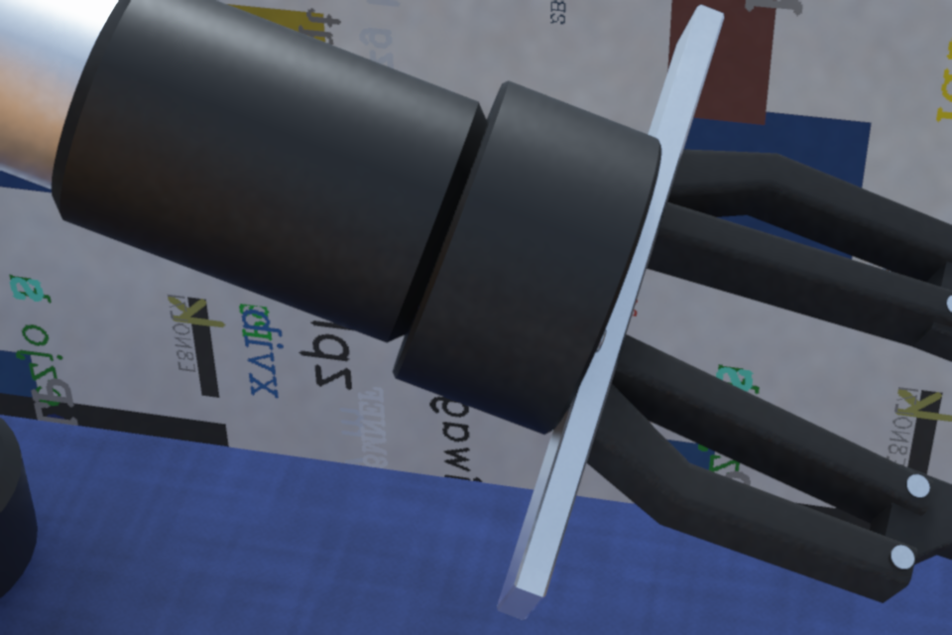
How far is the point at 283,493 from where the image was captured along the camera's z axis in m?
0.558

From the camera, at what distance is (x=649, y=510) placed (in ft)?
1.190

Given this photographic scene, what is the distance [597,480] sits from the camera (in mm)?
868

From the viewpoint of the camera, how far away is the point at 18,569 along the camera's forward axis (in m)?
0.527

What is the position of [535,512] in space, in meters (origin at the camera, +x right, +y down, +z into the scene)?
(0.011, 0.036, 0.349)

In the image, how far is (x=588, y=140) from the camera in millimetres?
356

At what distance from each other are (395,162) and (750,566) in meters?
0.227

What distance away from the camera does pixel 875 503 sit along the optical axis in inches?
14.44

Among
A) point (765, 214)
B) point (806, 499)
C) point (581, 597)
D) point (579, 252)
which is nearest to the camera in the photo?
point (579, 252)

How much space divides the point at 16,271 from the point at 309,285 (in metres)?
0.533

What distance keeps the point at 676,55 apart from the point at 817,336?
401 mm

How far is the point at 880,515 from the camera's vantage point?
36.9 cm

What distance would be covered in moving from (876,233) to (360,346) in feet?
1.567

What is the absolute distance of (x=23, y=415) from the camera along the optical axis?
921mm

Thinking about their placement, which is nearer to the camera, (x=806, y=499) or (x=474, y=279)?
(x=474, y=279)

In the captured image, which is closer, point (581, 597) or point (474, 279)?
point (474, 279)

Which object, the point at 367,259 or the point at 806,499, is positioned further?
the point at 806,499

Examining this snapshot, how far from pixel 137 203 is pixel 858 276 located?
0.464ft

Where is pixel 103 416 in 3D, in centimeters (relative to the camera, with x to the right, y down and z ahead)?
(-17.7, 4.7, 91.0)

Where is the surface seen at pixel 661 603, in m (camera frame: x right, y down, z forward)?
(0.051, 0.078, 0.523)

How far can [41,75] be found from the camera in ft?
1.151

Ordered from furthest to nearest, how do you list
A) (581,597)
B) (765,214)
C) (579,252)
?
(581,597) > (765,214) > (579,252)

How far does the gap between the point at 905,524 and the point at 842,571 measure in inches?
0.62
